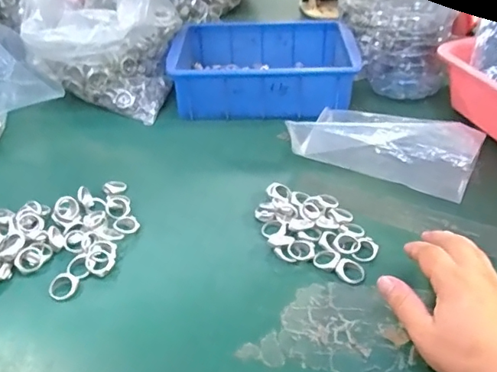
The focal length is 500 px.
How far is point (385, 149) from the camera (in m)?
0.52
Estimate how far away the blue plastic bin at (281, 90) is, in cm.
70.2
